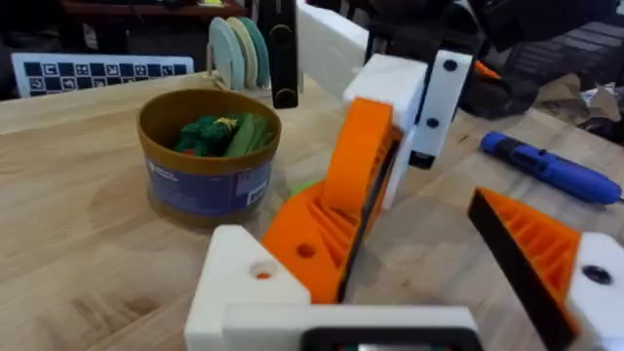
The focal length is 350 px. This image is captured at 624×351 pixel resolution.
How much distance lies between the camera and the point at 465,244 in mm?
421

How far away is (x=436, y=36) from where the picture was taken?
0.674 feet

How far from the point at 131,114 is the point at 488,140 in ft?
1.864

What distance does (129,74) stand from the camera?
56.56 inches

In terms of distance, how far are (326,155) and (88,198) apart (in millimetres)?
300

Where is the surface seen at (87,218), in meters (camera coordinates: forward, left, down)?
(0.347, 0.217, 0.039)

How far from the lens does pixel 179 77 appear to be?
63.2cm

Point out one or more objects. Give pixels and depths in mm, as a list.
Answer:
- checkered marker board (97, 71): 1388 mm

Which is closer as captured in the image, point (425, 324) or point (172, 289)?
point (425, 324)

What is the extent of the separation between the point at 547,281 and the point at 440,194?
0.393 metres

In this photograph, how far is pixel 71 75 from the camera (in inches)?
53.33

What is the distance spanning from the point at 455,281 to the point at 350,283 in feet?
0.383

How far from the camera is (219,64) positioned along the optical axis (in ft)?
1.955

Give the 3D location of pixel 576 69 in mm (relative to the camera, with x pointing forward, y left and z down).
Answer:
(1649, -1242, -508)

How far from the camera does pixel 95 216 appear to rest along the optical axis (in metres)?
0.351

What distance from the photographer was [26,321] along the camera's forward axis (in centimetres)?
26.2

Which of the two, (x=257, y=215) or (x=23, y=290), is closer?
(x=23, y=290)
